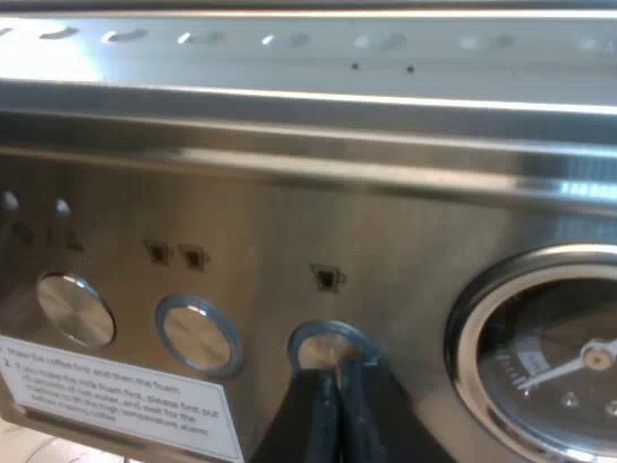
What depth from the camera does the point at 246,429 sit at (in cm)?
14.5

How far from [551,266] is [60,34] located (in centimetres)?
10.5

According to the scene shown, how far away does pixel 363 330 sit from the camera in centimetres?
11.7

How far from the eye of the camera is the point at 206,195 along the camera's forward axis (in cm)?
11.6

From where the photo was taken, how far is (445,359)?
0.370 ft

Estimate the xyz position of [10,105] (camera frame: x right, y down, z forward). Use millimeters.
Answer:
(-52, -22, 125)

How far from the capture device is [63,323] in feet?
0.499

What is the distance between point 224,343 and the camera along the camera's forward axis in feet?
0.437

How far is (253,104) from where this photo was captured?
105 millimetres

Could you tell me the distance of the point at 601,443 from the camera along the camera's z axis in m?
0.110

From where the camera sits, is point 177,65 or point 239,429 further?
point 239,429

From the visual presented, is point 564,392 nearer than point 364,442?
No

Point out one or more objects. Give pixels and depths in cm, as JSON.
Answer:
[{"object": "printed label", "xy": [112, 394], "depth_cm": 15.9}, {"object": "round button", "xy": [325, 346], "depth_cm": 12.3}, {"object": "pressure gauge", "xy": [584, 359], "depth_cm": 10.6}]

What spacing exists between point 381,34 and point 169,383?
0.084 meters

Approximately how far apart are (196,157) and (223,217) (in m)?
0.011

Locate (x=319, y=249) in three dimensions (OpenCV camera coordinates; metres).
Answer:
(0.002, 0.003, 0.112)

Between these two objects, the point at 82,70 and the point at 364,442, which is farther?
the point at 82,70
